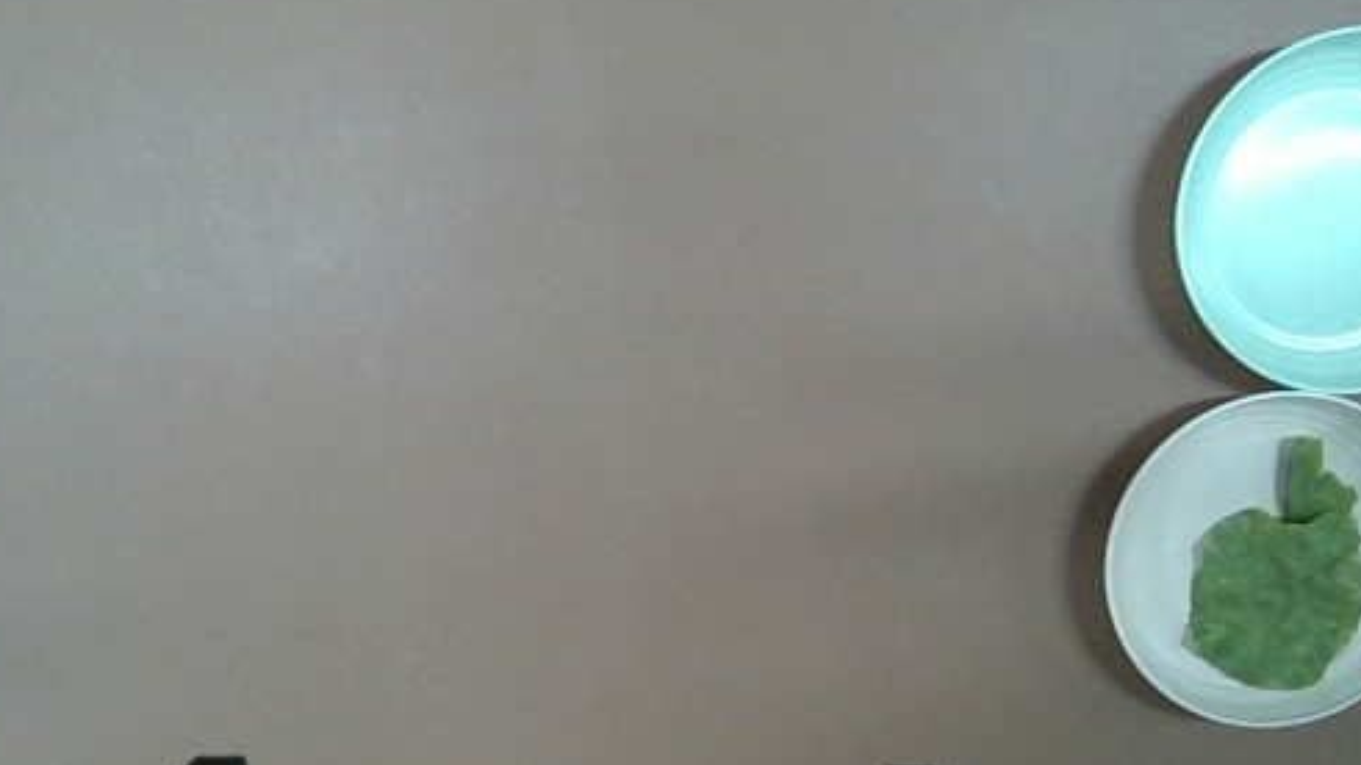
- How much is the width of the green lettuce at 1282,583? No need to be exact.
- 13 centimetres, roughly.
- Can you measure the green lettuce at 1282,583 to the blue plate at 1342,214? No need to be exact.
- I get 21 centimetres.
